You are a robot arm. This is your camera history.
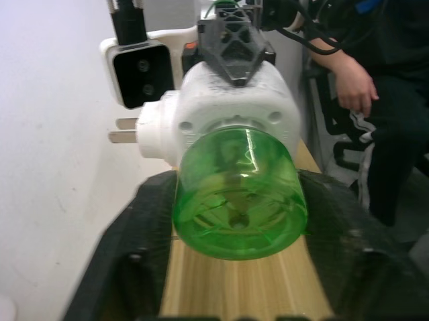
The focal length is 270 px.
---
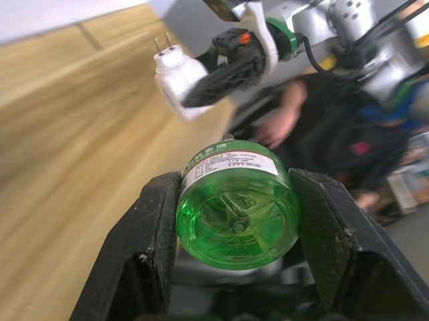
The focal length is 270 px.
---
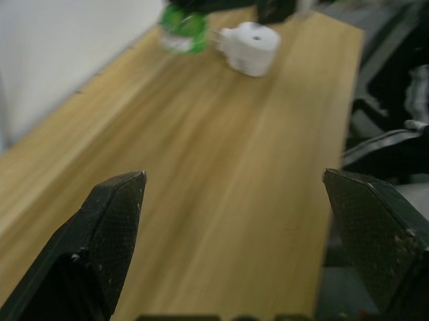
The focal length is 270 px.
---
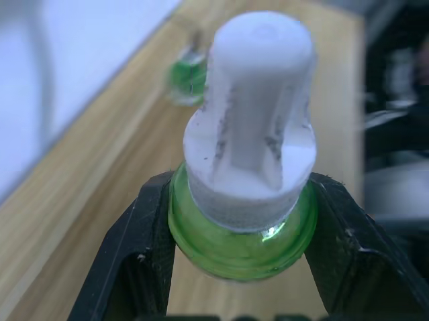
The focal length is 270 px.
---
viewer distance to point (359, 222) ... 6.4 centimeters
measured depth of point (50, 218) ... 20.5 centimeters
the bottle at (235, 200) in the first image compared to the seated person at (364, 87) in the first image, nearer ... the bottle
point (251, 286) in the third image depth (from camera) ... 21.4 centimeters
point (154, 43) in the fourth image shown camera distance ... 35.0 centimeters
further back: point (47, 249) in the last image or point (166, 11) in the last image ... point (166, 11) in the last image
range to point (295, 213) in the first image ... 8.0 centimeters
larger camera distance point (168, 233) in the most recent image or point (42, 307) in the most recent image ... point (42, 307) in the most recent image
